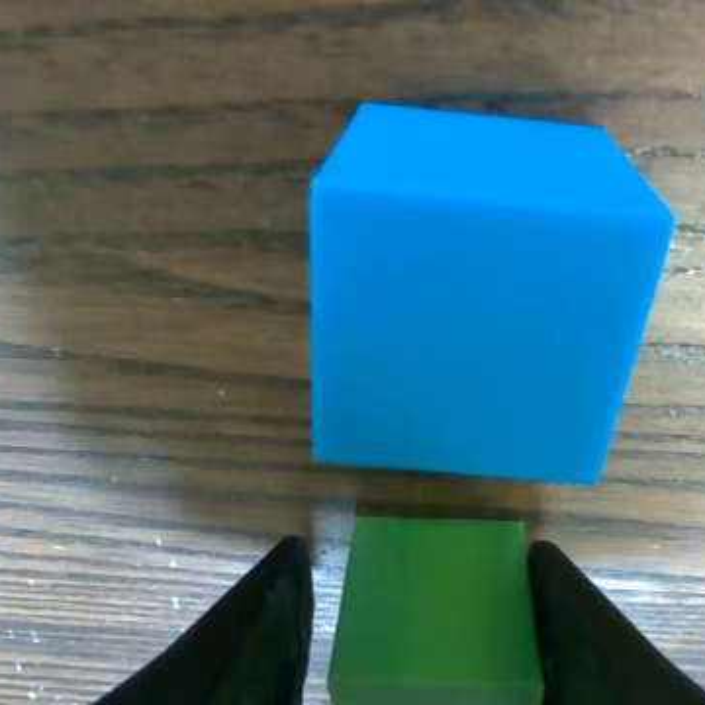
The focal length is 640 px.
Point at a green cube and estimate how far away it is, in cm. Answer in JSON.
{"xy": [433, 645], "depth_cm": 7.9}
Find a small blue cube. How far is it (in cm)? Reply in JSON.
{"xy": [490, 218], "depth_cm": 4.6}
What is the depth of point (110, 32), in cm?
6.5
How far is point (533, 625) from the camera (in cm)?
8.2
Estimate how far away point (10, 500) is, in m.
0.10
